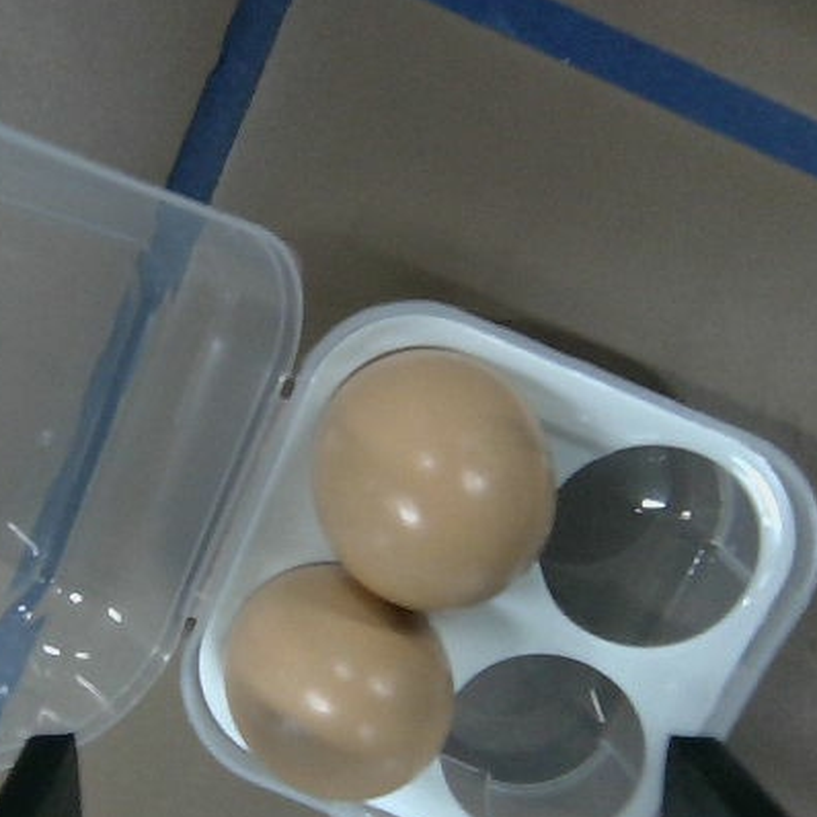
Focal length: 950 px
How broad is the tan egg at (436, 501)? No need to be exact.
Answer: Approx. 4 centimeters.
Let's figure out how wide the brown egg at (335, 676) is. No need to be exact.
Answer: Approx. 4 centimeters.
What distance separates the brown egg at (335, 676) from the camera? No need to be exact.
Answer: Approx. 16 centimeters.
